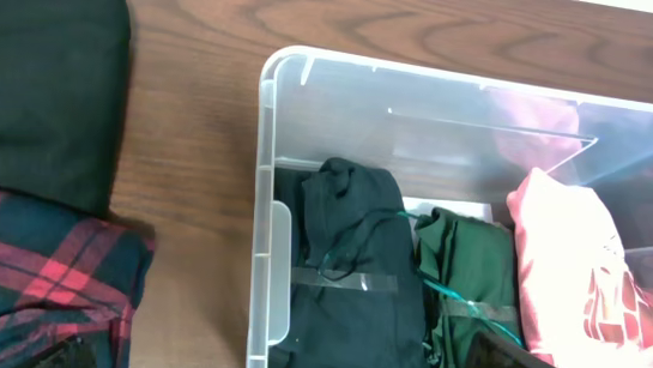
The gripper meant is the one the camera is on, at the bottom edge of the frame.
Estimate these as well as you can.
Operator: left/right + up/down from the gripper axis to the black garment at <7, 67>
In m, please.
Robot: left by 0.204 / up by 0.044
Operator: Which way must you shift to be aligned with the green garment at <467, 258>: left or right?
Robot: right
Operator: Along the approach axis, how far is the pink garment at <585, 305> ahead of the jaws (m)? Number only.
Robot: 0.171
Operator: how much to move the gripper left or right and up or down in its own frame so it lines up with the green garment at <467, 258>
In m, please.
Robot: right by 0.153 / down by 0.091
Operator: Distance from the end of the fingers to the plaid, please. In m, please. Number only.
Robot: 0.232
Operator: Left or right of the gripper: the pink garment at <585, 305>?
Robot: right
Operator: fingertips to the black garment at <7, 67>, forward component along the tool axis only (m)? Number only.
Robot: 0.246
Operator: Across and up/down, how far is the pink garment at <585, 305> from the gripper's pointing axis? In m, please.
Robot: right by 0.246 / down by 0.124
